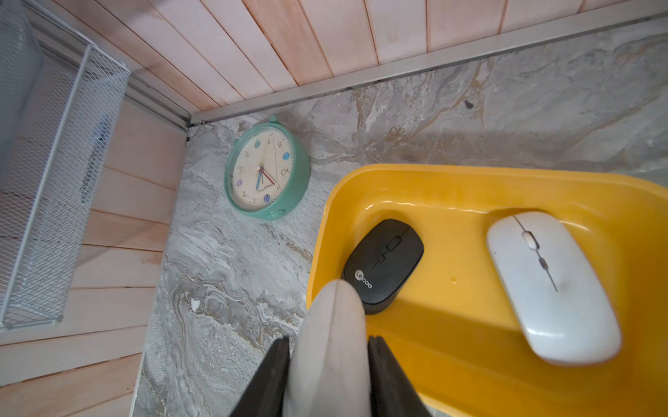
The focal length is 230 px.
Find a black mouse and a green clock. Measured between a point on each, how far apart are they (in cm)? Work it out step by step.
Black mouse: pixel (383, 259), depth ~ 22.4 cm
Green clock: pixel (268, 170), depth ~ 31.1 cm
Offset in the image plane ~ 16.4 cm
Depth offset = 31.1 - 22.4 = 8.7 cm
Total distance = sqrt(offset in the image plane**2 + depth offset**2) = sqrt(16.4**2 + 8.7**2) = 18.6 cm
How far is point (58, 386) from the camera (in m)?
0.36
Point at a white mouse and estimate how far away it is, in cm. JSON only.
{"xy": [562, 307], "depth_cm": 16.8}
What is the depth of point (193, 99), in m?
0.45
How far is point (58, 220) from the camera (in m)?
0.28
